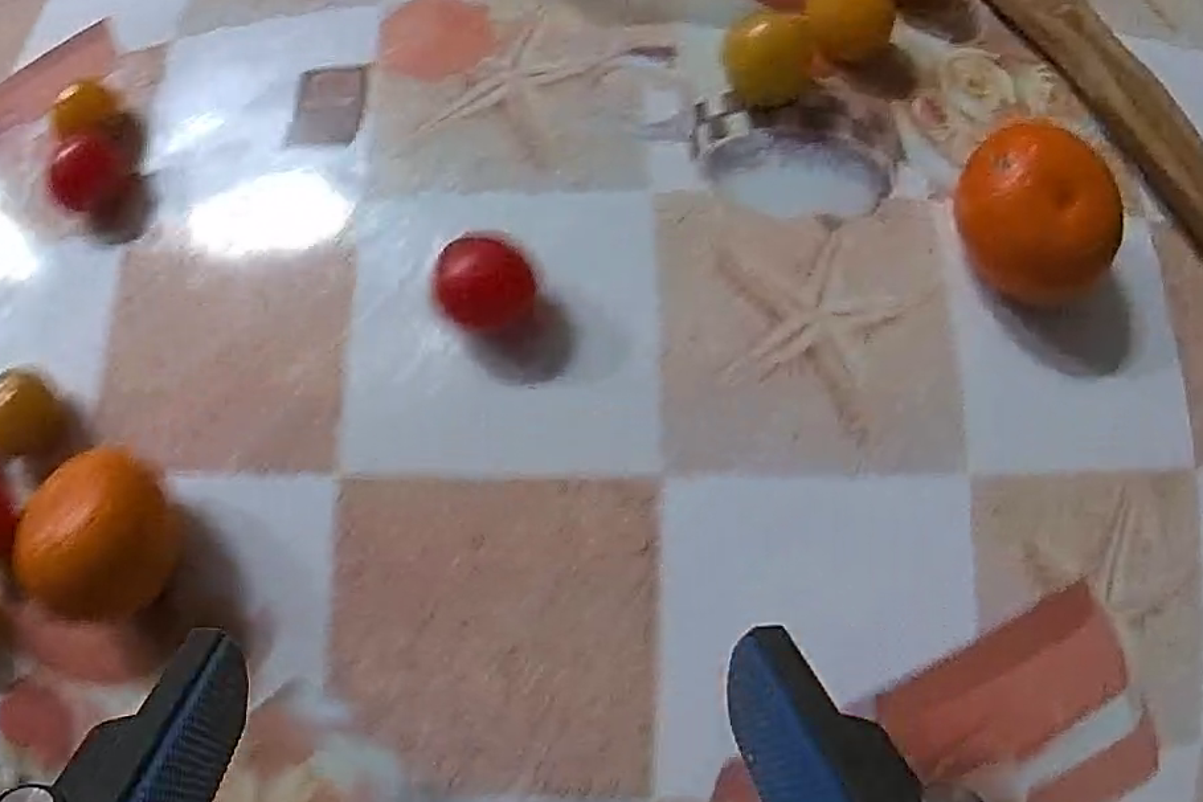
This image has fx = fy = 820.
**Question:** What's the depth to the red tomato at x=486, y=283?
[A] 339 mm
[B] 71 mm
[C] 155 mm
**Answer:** [C] 155 mm

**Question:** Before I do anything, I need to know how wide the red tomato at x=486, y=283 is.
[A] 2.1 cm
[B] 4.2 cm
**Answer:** [A] 2.1 cm

